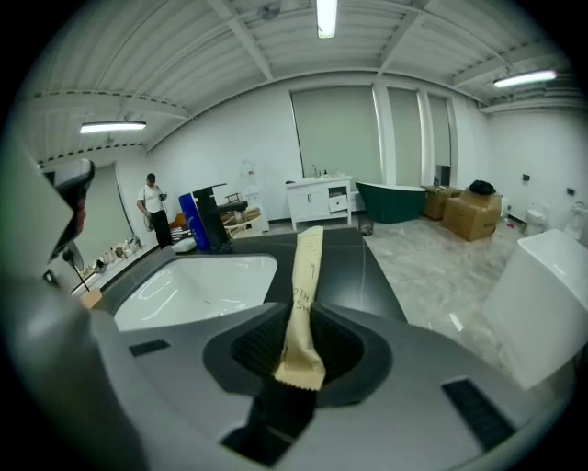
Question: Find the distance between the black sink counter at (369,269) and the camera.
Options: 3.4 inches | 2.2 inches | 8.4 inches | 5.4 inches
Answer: 8.4 inches

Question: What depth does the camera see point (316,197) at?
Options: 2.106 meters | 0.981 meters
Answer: 2.106 meters

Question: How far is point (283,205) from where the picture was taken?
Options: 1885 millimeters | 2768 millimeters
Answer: 2768 millimeters

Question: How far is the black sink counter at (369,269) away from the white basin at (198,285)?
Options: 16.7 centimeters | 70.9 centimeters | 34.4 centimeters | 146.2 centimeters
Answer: 34.4 centimeters

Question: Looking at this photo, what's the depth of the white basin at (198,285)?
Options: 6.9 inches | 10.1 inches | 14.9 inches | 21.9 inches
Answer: 10.1 inches

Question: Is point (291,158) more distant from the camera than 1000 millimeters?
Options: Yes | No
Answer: Yes

